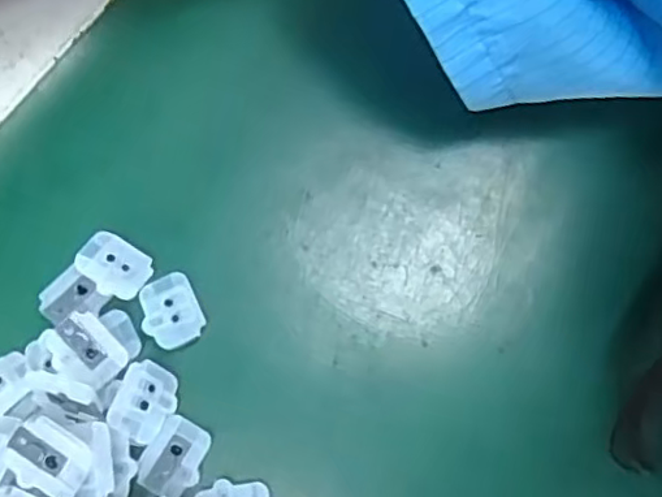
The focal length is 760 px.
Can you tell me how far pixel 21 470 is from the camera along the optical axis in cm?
19.7

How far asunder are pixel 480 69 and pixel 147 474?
15.1 cm

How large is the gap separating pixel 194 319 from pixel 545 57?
0.13 metres

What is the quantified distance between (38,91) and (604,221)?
0.19 m

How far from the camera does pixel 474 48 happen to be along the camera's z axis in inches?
8.70

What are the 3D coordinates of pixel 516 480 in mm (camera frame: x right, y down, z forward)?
(54, 68, 226)

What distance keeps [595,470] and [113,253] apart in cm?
15.6

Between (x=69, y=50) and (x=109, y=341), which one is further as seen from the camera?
(x=69, y=50)

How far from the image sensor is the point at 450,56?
22.2 centimetres

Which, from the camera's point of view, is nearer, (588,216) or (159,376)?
(159,376)

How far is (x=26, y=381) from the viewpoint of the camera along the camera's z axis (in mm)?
215

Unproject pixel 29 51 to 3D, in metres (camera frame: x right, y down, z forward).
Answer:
(-0.102, -0.067, 0.253)

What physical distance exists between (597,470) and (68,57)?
212 mm

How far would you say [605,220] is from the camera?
0.813ft

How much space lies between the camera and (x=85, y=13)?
258 millimetres

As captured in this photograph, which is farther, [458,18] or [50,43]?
[50,43]

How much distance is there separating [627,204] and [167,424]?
160 mm

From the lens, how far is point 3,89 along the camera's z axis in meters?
0.25

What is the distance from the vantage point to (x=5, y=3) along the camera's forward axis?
25.6cm

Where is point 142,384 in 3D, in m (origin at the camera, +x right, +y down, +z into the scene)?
(-0.054, 0.039, 0.216)

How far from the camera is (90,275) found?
0.744ft
